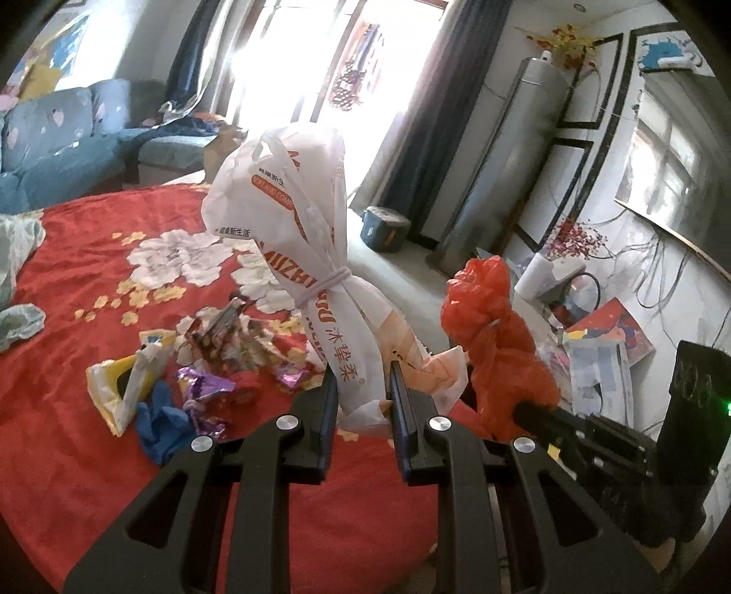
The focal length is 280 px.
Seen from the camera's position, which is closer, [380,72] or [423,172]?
[423,172]

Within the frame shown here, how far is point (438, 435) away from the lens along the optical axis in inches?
2.84

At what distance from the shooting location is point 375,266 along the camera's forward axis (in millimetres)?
1756

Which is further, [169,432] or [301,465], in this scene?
[169,432]

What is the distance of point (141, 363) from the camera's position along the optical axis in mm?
180

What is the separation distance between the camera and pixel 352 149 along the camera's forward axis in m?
2.466

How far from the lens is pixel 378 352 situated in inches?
4.41

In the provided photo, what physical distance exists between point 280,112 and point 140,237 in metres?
2.393

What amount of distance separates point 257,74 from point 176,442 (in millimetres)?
2878

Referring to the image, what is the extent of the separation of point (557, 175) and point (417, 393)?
192.1 centimetres

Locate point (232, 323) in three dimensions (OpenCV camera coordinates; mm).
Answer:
(-124, 22, 244)

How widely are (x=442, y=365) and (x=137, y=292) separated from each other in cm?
33.9

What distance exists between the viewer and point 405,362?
0.402ft

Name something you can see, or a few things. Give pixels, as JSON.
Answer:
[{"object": "bed", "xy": [92, 256]}]

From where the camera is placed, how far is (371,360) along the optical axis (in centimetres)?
11.1

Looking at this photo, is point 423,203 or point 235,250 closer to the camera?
point 235,250

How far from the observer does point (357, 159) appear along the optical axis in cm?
241.4

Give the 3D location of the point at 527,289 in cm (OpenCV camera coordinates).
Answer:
(68.1, -4.7, 102.9)
